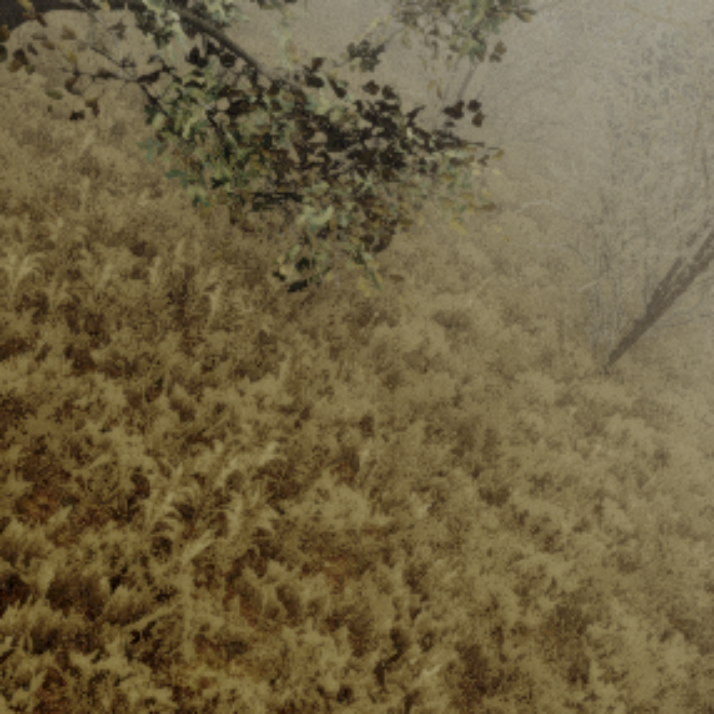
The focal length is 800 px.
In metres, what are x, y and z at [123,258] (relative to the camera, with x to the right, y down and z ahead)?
(-2.28, -1.00, 7.73)

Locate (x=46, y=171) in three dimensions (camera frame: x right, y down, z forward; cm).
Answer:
(-342, -208, 858)

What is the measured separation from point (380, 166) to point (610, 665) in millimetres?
4613

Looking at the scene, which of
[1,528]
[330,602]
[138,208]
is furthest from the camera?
[138,208]

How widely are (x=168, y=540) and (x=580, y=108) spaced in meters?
21.5

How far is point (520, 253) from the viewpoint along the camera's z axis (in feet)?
40.3

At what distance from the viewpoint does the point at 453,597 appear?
21.3ft

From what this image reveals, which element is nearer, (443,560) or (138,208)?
(443,560)

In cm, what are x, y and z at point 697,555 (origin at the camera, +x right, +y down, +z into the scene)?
(334, 189, 816)

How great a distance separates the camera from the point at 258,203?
6.95 meters

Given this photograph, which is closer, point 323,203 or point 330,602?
point 330,602

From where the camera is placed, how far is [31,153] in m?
8.89

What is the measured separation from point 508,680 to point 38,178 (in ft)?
21.9

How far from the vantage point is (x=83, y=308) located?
23.6 ft

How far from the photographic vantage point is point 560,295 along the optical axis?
1184 cm

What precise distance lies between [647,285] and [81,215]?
23.5 feet

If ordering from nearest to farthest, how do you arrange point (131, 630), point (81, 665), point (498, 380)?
point (81, 665) → point (131, 630) → point (498, 380)

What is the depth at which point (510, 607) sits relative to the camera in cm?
619

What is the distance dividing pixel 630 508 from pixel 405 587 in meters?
3.31

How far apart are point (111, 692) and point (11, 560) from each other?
1.44 metres

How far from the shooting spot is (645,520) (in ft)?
27.1

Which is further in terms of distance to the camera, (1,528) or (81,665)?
(1,528)

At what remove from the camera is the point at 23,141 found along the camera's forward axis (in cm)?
942
